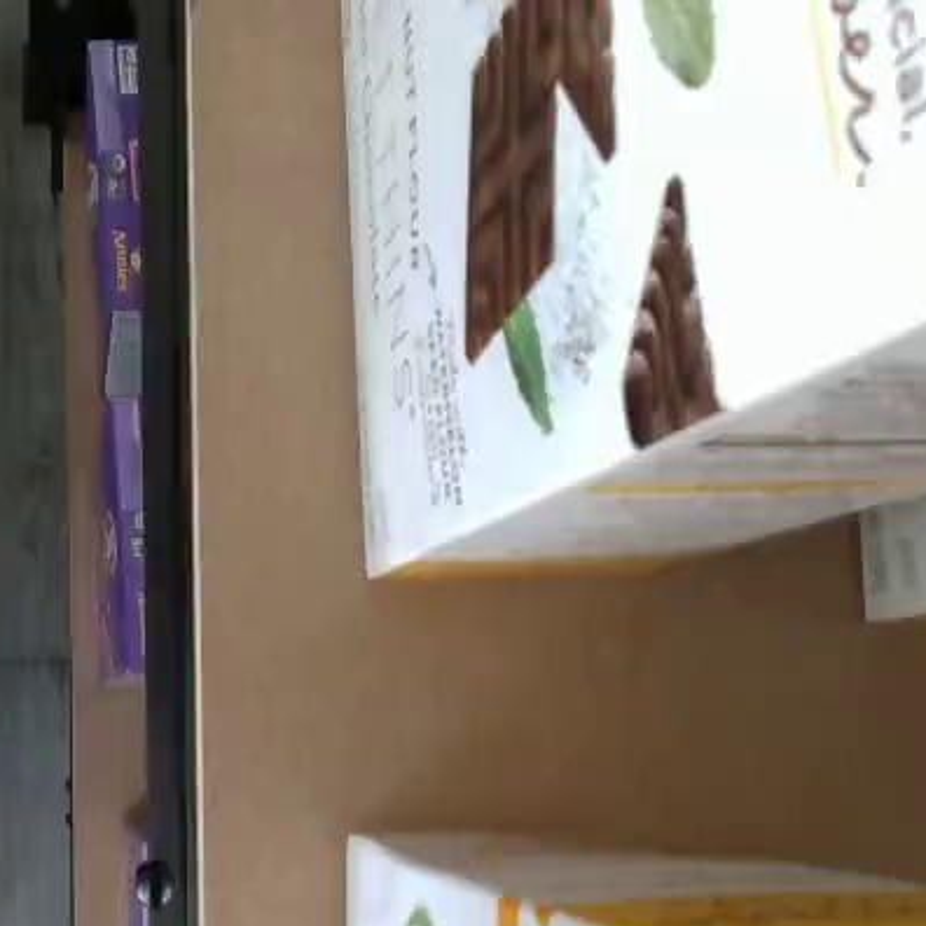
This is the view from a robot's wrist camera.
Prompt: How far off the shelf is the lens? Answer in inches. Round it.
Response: 9 inches

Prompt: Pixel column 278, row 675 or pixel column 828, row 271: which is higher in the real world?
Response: Pixel column 828, row 271

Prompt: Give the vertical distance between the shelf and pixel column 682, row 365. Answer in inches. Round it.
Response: 5 inches

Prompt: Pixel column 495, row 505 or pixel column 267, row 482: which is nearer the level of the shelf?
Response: Pixel column 267, row 482

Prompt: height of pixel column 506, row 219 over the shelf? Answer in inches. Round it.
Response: 3 inches

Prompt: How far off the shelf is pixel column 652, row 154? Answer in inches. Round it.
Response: 5 inches

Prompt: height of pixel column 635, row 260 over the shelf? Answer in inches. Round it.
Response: 5 inches

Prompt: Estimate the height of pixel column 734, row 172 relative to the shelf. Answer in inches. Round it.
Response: 5 inches

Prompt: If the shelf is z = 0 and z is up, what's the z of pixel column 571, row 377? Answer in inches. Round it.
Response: 4 inches

